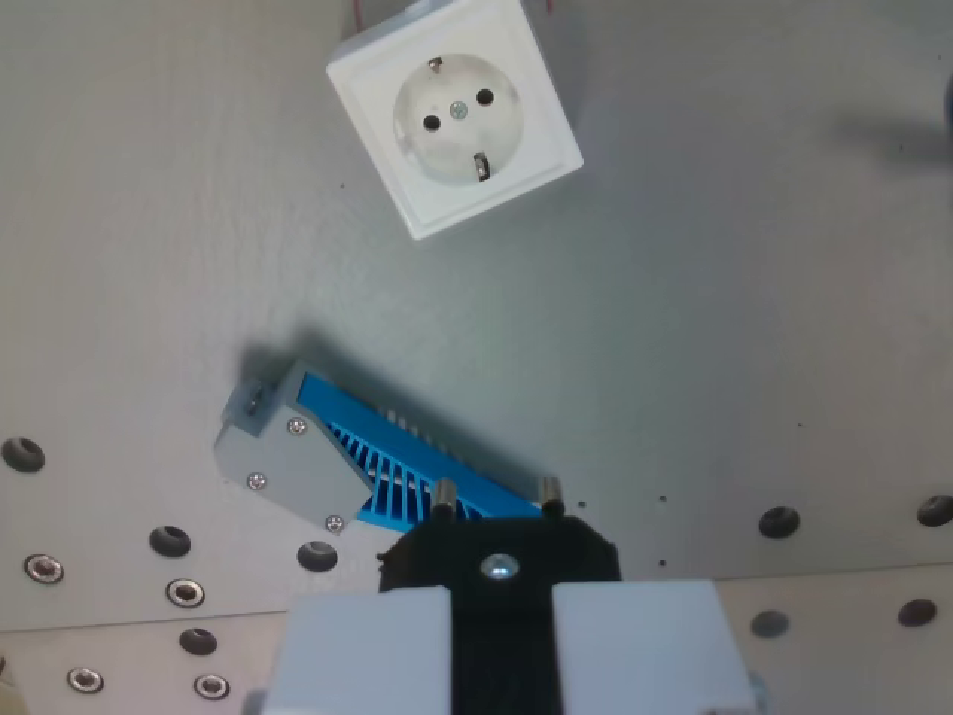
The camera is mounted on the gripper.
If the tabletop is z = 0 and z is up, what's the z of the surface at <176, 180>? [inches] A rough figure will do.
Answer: 0 inches.
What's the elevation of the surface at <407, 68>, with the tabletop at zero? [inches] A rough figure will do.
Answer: 2 inches.
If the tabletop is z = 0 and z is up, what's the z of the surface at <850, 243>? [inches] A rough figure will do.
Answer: 0 inches.
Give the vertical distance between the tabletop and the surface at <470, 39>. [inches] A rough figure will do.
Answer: 2 inches.
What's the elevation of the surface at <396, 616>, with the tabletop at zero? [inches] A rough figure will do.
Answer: 10 inches.
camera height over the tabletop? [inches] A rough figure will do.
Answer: 13 inches.
